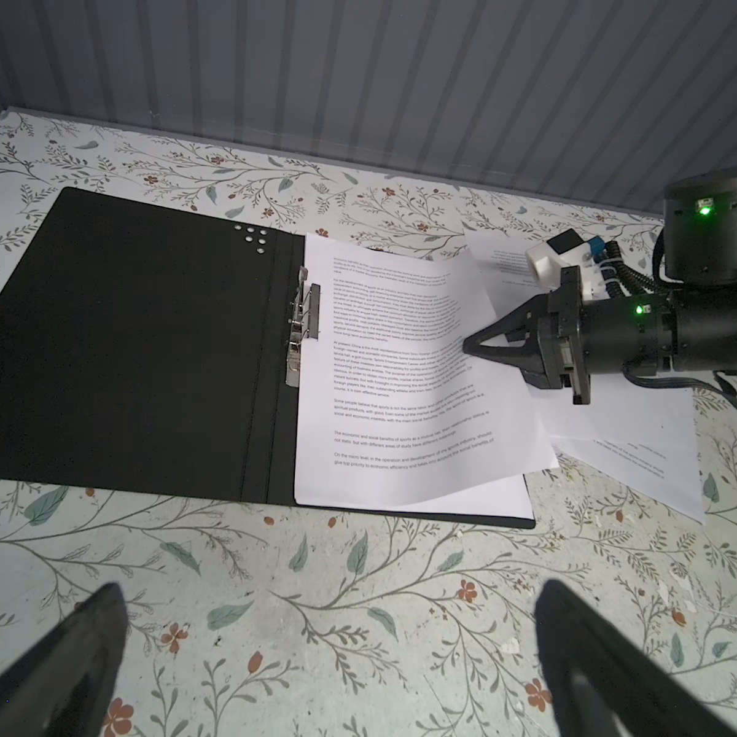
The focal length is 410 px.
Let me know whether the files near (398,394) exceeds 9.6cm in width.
yes
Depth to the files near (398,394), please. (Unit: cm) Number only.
40.2
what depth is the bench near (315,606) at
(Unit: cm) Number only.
29.3
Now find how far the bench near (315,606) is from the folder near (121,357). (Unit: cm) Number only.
24.8
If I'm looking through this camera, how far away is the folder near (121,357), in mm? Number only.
360
